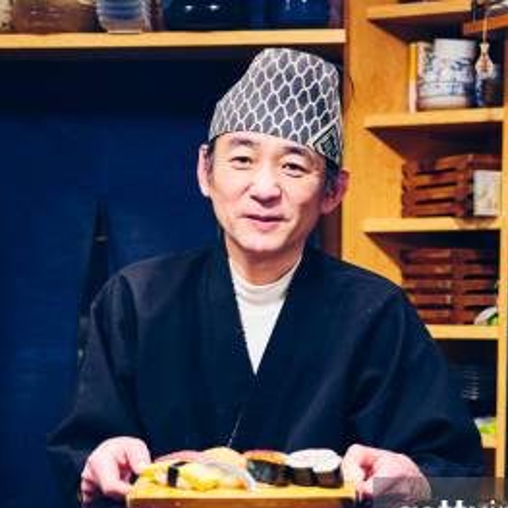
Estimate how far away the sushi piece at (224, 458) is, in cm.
223.6
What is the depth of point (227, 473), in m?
2.127
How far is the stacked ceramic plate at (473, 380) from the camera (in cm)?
457.4
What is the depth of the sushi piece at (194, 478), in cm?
209.8
